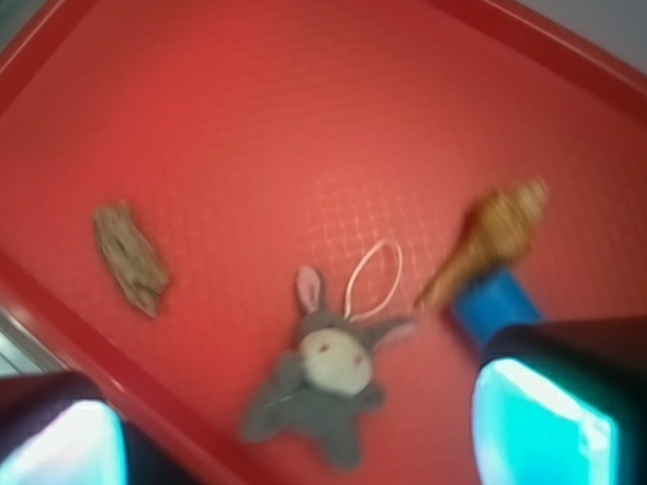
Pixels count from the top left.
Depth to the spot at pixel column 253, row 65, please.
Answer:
About 10.9 in.
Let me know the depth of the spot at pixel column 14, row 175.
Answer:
Somewhere near 10.2 in.
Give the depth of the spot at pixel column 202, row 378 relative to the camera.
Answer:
About 9.6 in.
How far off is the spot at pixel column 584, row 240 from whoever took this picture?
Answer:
Estimated at 10.4 in.
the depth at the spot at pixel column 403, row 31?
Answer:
Roughly 11.1 in from the viewpoint.
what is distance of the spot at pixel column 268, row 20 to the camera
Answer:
11.1 in.
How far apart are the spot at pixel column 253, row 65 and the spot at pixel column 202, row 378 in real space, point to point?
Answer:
Approximately 7.2 in.
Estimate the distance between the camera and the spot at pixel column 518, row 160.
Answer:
Maybe 10.7 in.
